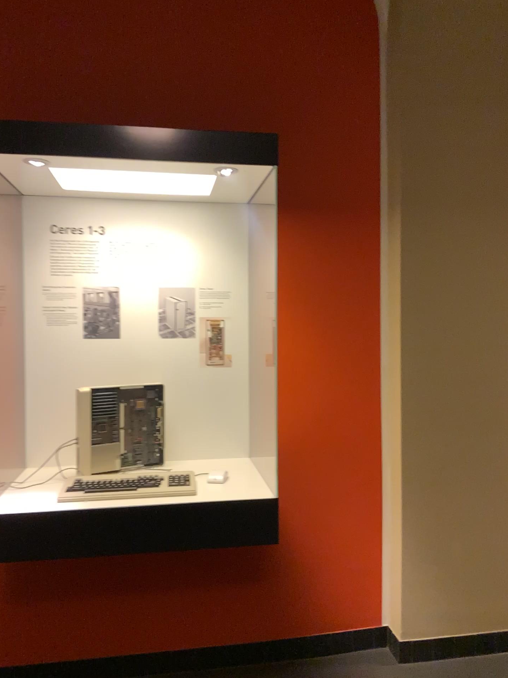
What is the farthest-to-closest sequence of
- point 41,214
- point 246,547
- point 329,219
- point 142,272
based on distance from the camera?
point 329,219
point 246,547
point 41,214
point 142,272

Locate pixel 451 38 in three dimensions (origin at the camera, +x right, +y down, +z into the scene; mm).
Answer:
(853, -1296, 2438)

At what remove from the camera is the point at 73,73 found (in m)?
2.29

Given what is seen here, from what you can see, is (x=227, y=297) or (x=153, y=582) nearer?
(x=227, y=297)

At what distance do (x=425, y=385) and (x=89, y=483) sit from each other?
1425 millimetres

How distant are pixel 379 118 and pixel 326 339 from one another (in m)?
1.02

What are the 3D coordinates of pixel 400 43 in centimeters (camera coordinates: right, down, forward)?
(64, -128, 246)

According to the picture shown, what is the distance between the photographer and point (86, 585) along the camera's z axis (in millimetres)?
2330

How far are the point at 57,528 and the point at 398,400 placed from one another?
145cm

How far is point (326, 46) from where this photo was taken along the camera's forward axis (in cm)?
249

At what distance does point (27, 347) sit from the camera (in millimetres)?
1994

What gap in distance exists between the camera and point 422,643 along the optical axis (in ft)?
8.21

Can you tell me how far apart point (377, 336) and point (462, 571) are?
1.09 meters

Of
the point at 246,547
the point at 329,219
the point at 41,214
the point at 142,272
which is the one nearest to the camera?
the point at 142,272

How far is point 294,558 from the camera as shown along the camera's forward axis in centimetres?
249

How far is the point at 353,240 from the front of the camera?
8.27 feet

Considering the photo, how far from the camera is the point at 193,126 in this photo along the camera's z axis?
2.34m

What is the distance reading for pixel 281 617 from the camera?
2.49 m

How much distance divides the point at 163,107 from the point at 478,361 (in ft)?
5.65

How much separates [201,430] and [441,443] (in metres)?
1.19

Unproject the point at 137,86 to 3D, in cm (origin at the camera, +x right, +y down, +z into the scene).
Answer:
(-48, -104, 233)

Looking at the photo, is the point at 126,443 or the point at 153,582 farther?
the point at 153,582

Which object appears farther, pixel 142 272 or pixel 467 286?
pixel 467 286
